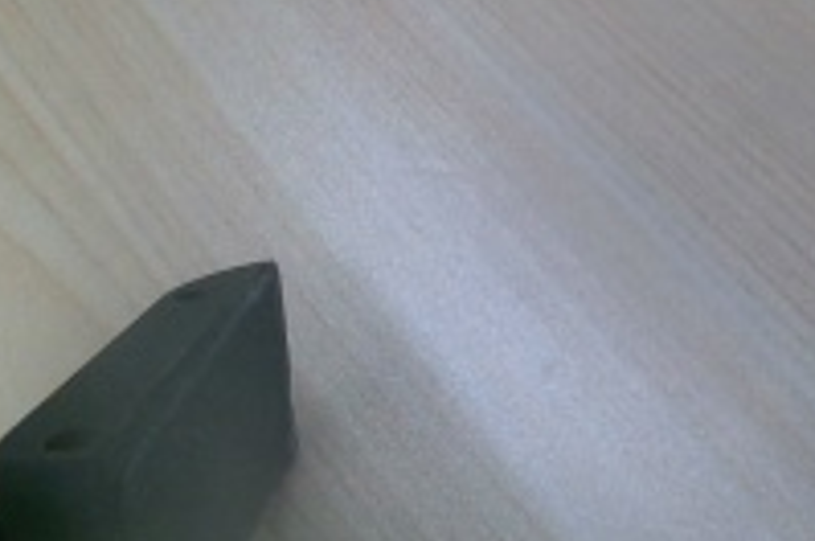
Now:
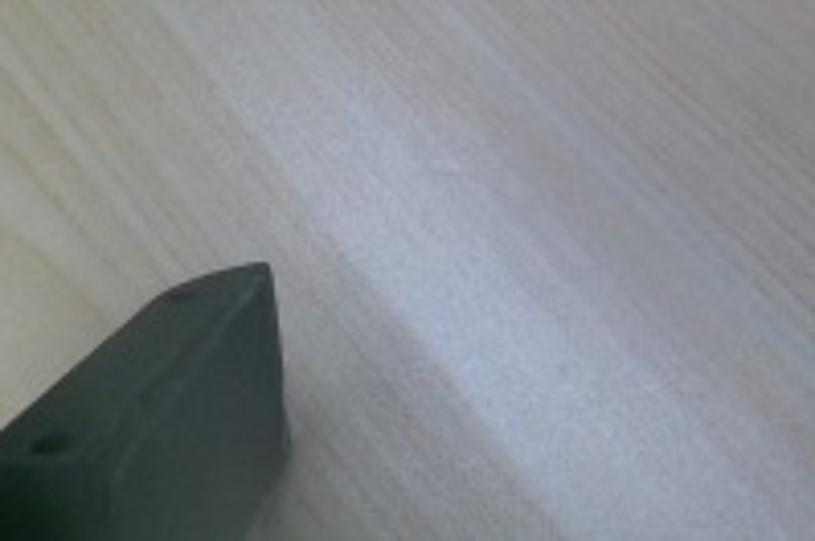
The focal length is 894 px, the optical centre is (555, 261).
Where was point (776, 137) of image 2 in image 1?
[762, 137]
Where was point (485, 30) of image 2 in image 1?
[473, 31]
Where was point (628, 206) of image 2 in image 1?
[615, 206]
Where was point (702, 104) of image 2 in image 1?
[689, 104]
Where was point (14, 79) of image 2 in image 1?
[4, 81]
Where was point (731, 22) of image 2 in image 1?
[718, 23]
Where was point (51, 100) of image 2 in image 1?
[41, 101]
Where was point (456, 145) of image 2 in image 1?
[444, 145]
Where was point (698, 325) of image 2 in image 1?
[683, 324]
